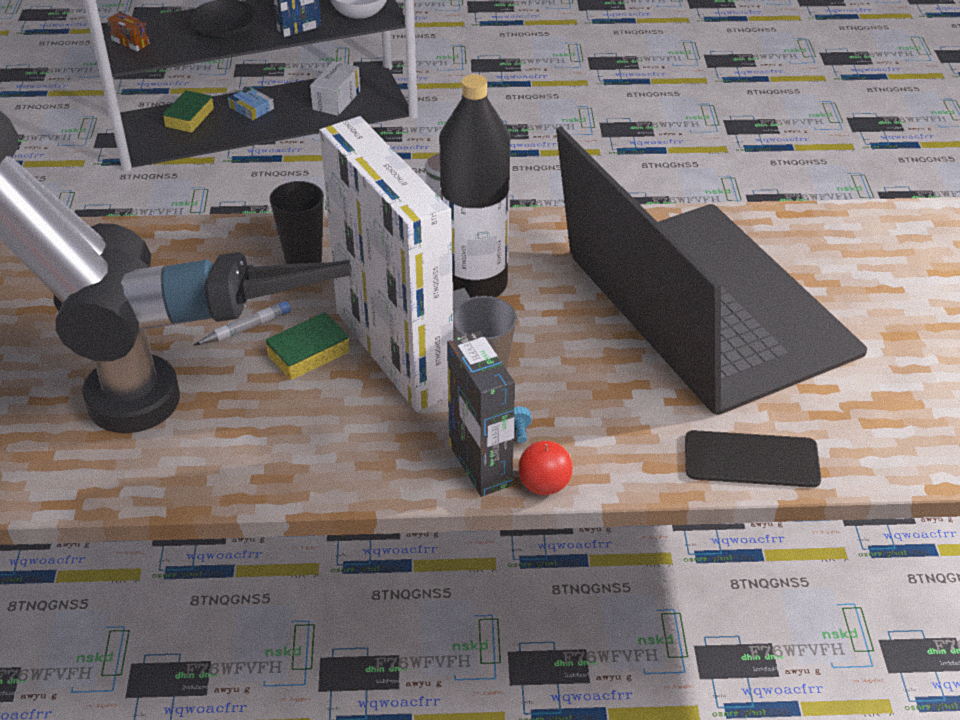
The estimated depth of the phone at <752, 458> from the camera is 1.59 m.
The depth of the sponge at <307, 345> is 1.70 m.
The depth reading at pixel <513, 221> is 1.93 m.
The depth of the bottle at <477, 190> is 1.67 m.
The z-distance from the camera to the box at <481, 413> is 1.46 m.
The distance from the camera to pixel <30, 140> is 3.22 m.
